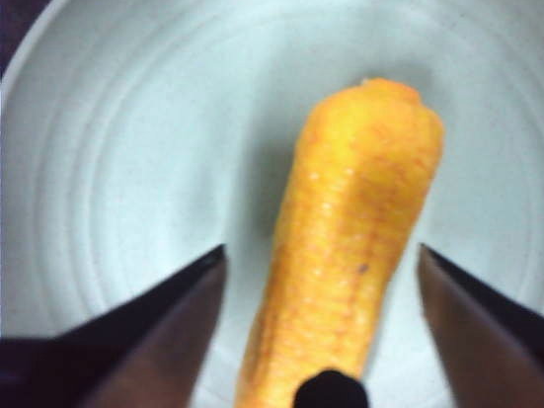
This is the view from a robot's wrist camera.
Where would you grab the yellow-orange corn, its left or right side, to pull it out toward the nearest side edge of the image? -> right
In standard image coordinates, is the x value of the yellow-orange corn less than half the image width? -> no
